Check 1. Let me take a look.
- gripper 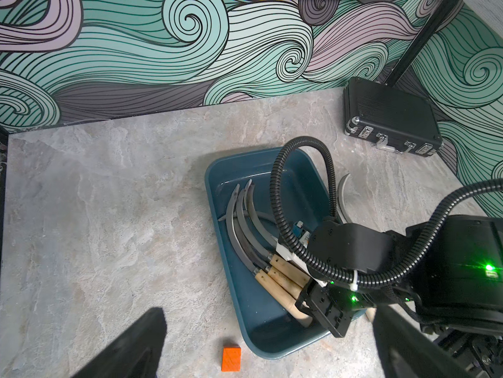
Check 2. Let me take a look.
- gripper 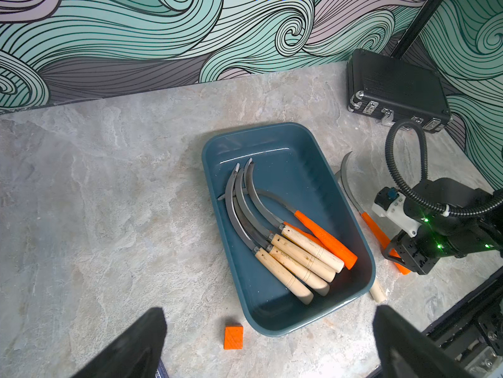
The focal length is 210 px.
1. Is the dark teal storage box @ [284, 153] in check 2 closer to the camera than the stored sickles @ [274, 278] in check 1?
nope
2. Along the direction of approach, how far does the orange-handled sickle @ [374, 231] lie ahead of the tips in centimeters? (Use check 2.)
32.2 cm
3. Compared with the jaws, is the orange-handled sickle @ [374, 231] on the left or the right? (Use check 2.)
right
